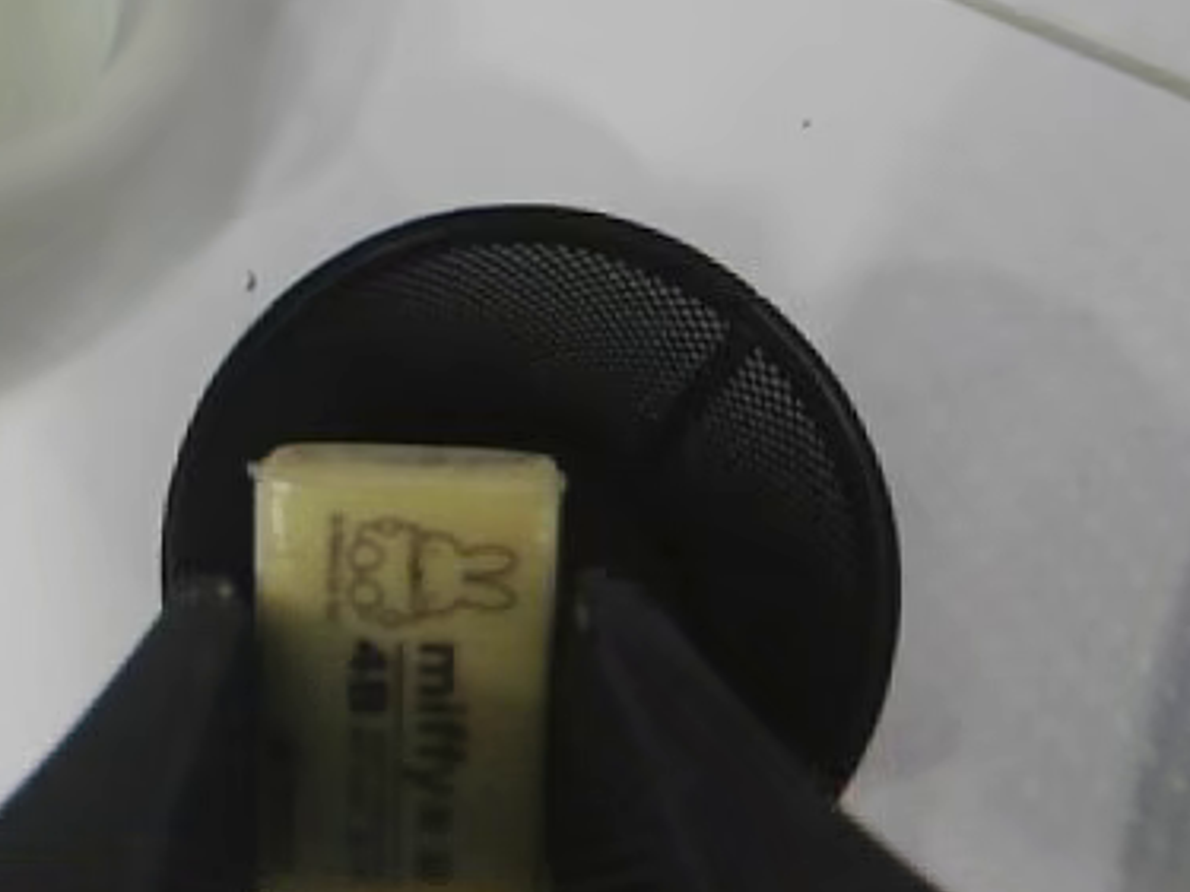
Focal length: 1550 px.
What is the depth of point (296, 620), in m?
0.110
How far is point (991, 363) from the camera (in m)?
0.285
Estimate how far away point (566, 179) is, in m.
0.297
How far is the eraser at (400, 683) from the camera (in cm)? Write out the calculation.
Physical size ≈ 2.0 cm
Edge pixels: (264, 677), (546, 690)
Size in the image = √((546 − 264)² + (690 − 677)²) = 282 px
Depth = focal length × physical size / size in the image = 1550 × 2.0 / 282 = 11.0 cm
